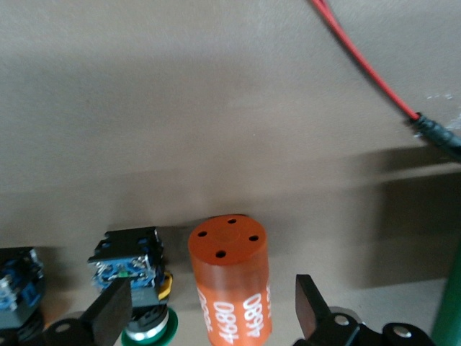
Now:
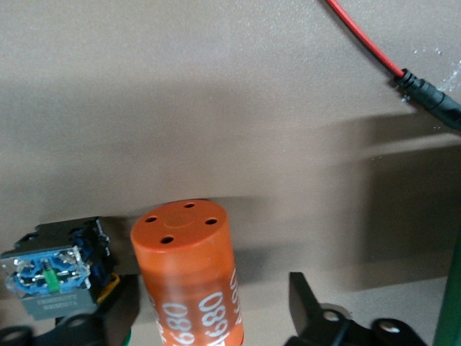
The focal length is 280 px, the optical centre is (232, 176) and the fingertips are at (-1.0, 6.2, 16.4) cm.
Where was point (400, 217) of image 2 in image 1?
[407, 229]
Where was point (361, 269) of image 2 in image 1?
[369, 272]
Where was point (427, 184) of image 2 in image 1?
[432, 203]
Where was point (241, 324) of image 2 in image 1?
[271, 317]
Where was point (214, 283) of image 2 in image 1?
[255, 287]
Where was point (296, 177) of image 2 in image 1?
[321, 197]
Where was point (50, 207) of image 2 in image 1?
[115, 218]
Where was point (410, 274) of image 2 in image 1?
[413, 275]
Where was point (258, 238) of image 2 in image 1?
[286, 246]
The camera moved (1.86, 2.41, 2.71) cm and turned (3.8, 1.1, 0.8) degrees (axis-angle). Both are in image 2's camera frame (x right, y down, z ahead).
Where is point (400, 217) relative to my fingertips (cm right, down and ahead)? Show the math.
In image 1: (407, 229)
Lens distortion: small
Without the rotation = (407, 229) rotated by (-3.8, -1.1, -0.8) degrees = (403, 245)
Disparity in y = 245 − 217 = 28 px
Pixels from centre = 245 − 176 = 69 px
Depth = (focal length × move down − pixels from centre × move ahead) ÷ disparity = (280 × 2.41 − 69 × 2.71) ÷ 28 = (674.8 − 186.99) ÷ 28 = 487.81 ÷ 28 = 17.4 cm
Right of the camera = (x − centre x) × depth ÷ focal length = (400 − 232) × 17.4 ÷ 280 = 10.4 cm
Down from the camera = (y − centre y) × depth ÷ focal length = (217 − 176) × 17.4 ÷ 280 = 2.5 cm
Offset = (right, down, depth) − fingertips = (10.4, 2.5, 17.4) − (-1.0, 6.2, 16.4) = (11.4, -3.7, 1.0) cm
Is that point where the fingertips would close? no
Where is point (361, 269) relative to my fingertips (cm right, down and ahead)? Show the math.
In image 1: (369, 272)
Lens distortion: small
Without the rotation = (369, 272) rotated by (-3.8, -1.1, -0.8) degrees = (367, 290)
Disparity in y = 290 − 269 = 21 px
Pixels from centre = 290 − 176 = 114 px
Depth = (focal length × move down − pixels from centre × move ahead) ÷ disparity = (280 × 2.41 − 114 × 2.71) ÷ 21 = (674.8 − 308.94) ÷ 21 = 365.86 ÷ 21 = 17.4 cm
Right of the camera = (x − centre x) × depth ÷ focal length = (361 − 232) × 17.4 ÷ 280 = 8.0 cm
Down from the camera = (y − centre y) × depth ÷ focal length = (269 − 176) × 17.4 ÷ 280 = 5.8 cm
Offset = (right, down, depth) − fingertips = (8.0, 5.8, 17.4) − (-1.0, 6.2, 16.4) = (9.0, -0.4, 1.0) cm
Is that point where the fingertips would close? no
